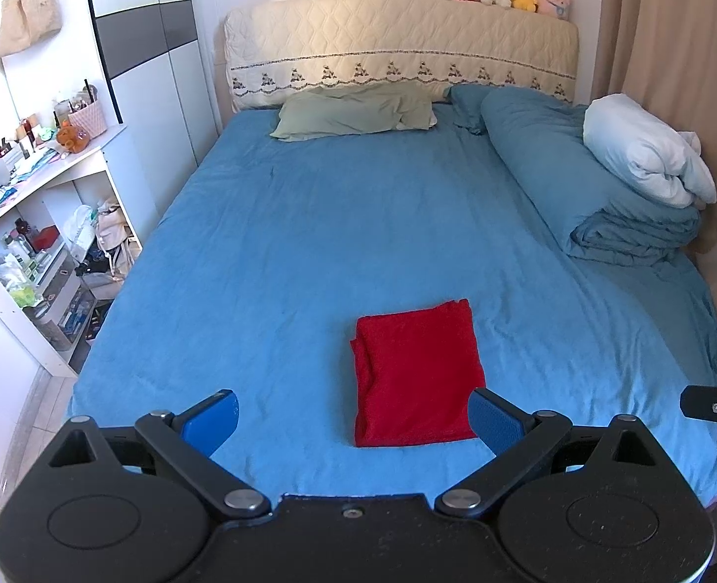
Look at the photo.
The surface at column 345, row 416 nearer to the lens than the surface at column 153, row 271? Return a boolean.
true
The surface at column 265, row 31 nearer to the lens than the surface at column 107, row 43? Return a boolean.
false
The surface at column 492, row 159 nearer to the lens than the surface at column 409, row 343? Return a boolean.
false
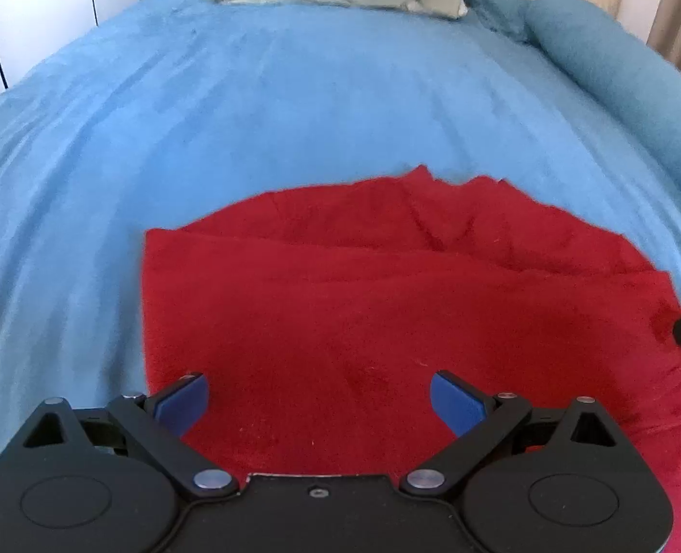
The surface at column 607, row 152 nearer to the lens than the surface at column 214, row 241? Return a boolean.
false
The surface at column 151, row 455 nearer to the lens than the surface at column 449, row 242? Return a boolean.
true
The surface at column 425, row 177 nearer to the lens than the surface at column 613, row 182? Return a boolean.
true
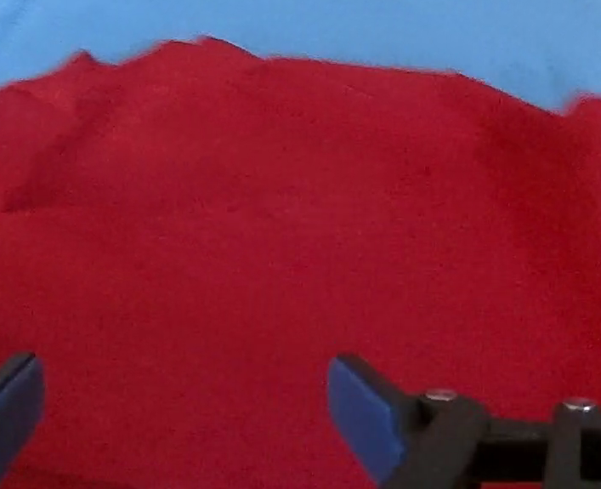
The surface at column 329, row 25 nearer to the lens than the surface at column 563, row 100? Return a boolean.
false
The surface at column 248, row 154 nearer to the lens than the surface at column 386, row 271? Return a boolean.
false
